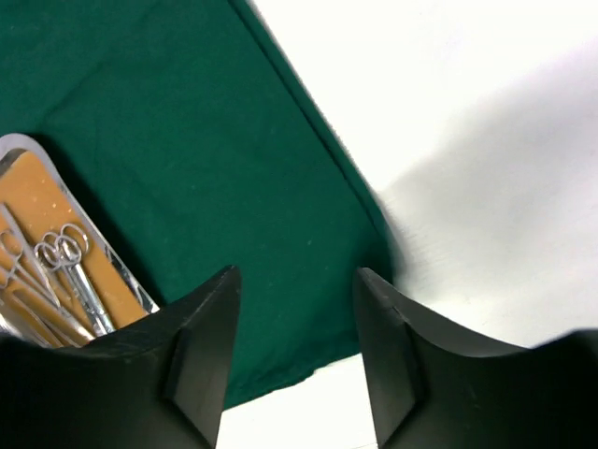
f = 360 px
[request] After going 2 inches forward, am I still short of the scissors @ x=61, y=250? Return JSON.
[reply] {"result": true}
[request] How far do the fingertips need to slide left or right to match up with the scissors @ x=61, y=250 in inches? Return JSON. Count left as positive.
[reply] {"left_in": 8.1}
